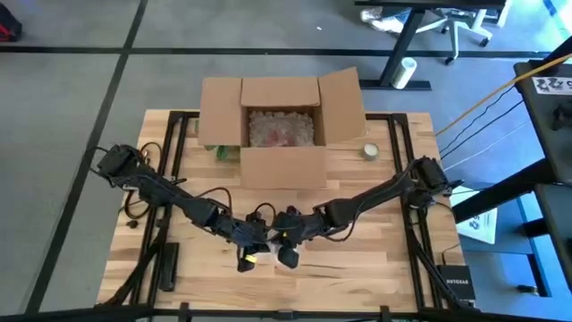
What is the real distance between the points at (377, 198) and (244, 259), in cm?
39.9
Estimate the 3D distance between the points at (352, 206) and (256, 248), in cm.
31.2
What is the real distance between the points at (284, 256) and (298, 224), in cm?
12.0
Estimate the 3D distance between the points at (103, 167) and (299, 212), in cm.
54.3
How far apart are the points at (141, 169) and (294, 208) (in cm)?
44.1
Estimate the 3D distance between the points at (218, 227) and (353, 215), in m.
0.347
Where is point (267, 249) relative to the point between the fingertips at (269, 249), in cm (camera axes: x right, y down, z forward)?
-0.5, -0.5, -1.5
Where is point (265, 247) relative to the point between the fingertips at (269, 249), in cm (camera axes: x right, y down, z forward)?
-1.0, -1.4, -1.9
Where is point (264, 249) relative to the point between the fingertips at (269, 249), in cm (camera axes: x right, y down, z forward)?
-1.5, -1.2, -3.0
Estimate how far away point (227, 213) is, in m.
0.756
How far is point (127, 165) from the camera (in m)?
0.700
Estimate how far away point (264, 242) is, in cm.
87.7
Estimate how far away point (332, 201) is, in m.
0.749
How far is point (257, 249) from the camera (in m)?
0.829
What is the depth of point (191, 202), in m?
0.727
